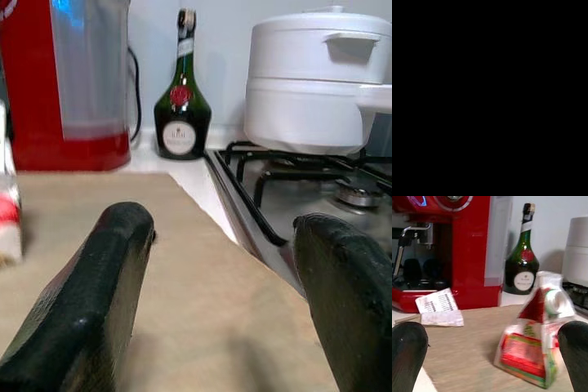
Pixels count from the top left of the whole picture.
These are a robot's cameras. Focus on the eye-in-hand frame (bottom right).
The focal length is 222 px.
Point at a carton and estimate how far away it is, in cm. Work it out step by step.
Location: (535, 339)
Opposite edges: (520, 378), (561, 277)
Size in the image = sqrt((561 - 520)**2 + (378 - 277)**2) = 109 px
Physical size ~ 13.1 cm
Distance = focal length * physical size / size in the image = 222 * 13.1 / 109 = 26.7 cm
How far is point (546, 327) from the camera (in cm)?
23.7
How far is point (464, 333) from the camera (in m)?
0.366
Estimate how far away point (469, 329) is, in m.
0.383
